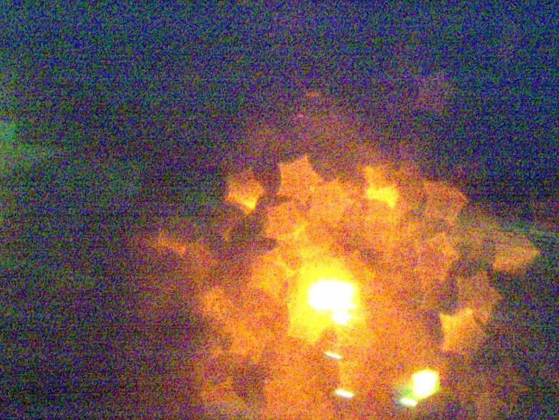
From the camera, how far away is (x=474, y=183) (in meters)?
2.97

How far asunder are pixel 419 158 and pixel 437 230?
1.10ft

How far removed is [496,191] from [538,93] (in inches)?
17.3

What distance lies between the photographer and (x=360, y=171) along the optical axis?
3208 mm

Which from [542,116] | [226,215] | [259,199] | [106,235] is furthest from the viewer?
[106,235]

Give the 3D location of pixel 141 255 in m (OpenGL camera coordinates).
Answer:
(-0.68, -0.21, -3.63)

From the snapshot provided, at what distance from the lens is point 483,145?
9.73 feet

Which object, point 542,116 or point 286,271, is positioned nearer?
point 542,116

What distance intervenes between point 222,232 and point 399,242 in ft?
2.73

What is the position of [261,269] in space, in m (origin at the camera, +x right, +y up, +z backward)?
(-0.08, -0.25, -3.27)

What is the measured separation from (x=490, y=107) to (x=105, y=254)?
2037 millimetres

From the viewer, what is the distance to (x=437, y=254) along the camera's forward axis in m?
3.01

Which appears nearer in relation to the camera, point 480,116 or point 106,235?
point 480,116

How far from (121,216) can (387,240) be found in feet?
4.73

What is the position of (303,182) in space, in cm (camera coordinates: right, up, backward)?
(11, 13, -331)

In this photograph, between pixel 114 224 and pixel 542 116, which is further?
pixel 114 224

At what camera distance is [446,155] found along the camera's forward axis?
120 inches

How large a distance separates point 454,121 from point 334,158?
22.2 inches

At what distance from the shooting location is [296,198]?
10.8ft

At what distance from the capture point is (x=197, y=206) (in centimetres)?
356

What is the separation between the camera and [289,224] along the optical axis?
3436 millimetres

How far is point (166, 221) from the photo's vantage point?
145 inches

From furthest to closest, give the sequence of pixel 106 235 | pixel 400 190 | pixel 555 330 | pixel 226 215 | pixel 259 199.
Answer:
1. pixel 555 330
2. pixel 106 235
3. pixel 226 215
4. pixel 259 199
5. pixel 400 190
